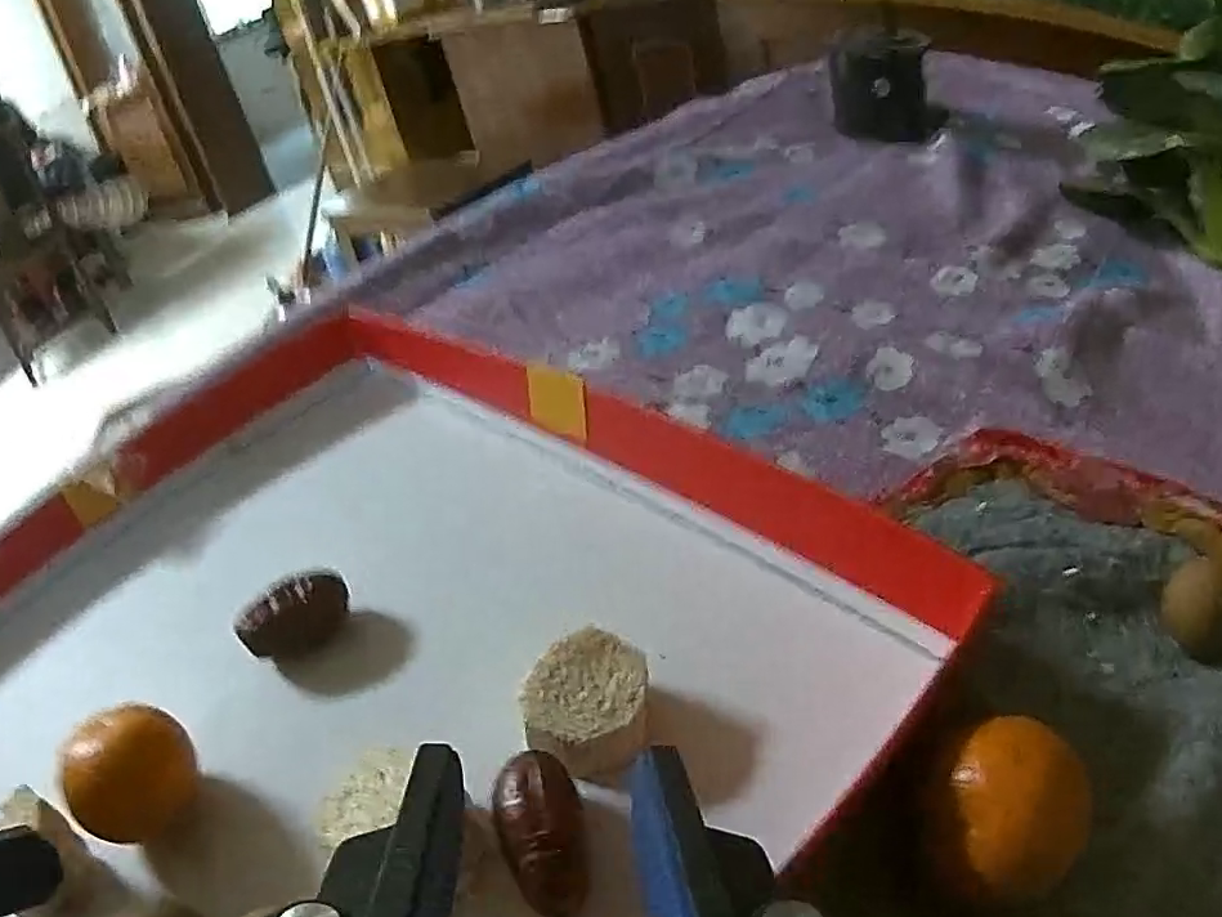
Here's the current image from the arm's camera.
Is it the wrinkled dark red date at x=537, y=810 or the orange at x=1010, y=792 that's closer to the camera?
The orange
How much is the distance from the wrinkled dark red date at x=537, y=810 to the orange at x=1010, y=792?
0.08 m
